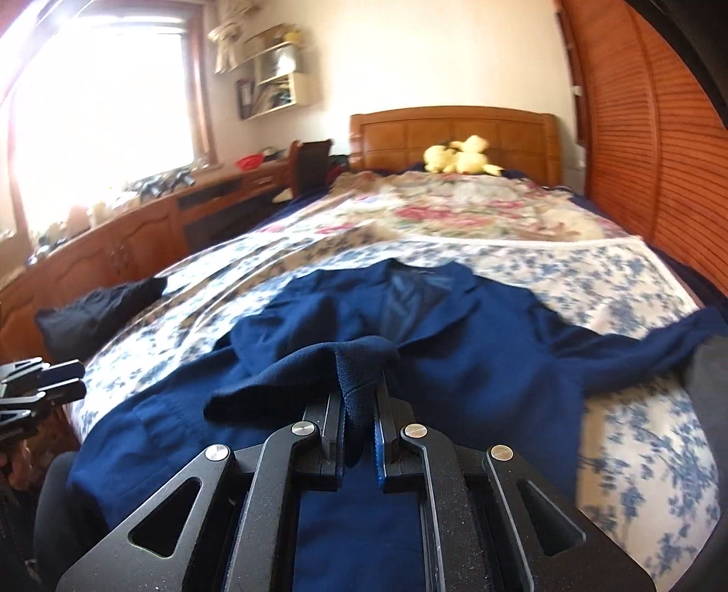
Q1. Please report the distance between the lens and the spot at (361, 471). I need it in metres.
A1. That's 0.19m.

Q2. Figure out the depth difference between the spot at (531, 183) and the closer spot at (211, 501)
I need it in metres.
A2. 1.18m, approximately.

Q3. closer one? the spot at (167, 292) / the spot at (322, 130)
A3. Should be the spot at (167, 292).

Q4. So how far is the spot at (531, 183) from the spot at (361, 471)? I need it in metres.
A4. Around 1.62m.

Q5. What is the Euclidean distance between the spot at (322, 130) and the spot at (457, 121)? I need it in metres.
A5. Around 1.02m, point to point.

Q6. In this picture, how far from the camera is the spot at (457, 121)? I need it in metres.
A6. The camera is 1.45m from the spot at (457, 121).

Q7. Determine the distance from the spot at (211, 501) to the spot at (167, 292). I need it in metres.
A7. Close to 0.72m.

